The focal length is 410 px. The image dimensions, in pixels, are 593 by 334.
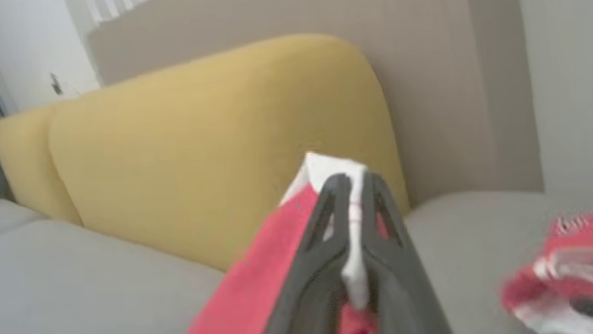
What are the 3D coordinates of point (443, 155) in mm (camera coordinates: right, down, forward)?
(267, -21, 727)

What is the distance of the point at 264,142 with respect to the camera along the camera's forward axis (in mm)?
598

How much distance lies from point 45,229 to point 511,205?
3.931 ft

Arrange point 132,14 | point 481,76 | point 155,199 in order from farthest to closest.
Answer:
point 132,14, point 155,199, point 481,76

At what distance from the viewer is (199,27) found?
43.34 inches

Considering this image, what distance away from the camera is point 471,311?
390 mm

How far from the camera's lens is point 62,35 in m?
1.776

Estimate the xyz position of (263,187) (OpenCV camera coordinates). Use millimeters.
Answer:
(-48, 29, 619)

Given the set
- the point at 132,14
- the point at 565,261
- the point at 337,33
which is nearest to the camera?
the point at 565,261

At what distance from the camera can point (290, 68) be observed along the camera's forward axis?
61.4 cm

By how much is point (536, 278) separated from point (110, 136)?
0.904 metres

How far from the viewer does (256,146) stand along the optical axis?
0.603 m

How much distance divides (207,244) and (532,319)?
0.609 m

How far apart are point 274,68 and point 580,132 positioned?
0.648 m

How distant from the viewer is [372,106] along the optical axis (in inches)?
27.78

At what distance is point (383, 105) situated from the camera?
735 millimetres

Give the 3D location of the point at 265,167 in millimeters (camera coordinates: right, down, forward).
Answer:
(-43, 1, 607)

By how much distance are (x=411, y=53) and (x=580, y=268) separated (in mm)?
482

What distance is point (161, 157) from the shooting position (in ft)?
2.652

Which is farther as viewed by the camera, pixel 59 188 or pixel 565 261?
pixel 59 188

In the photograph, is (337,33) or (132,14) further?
(132,14)

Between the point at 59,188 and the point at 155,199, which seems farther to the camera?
the point at 59,188

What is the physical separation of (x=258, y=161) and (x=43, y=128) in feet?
3.710
